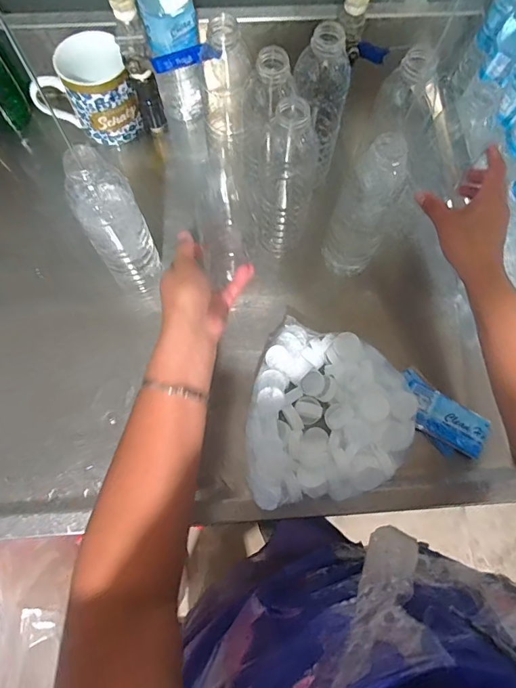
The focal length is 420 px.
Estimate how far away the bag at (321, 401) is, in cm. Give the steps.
Edges: (288, 315), (288, 504)
Actual size ≈ 21.1 cm
Size in the image = 504 - 315 = 189 px
Depth = focal length · actual size / size in the image = 420 · 21.1 / 189 = 46.9 cm
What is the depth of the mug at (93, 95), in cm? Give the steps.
Edges: (99, 30), (99, 144)
Actual size ≈ 14.7 cm
Size in the image = 144 - 30 = 114 px
Depth = focal length · actual size / size in the image = 420 · 14.7 / 114 = 54.2 cm
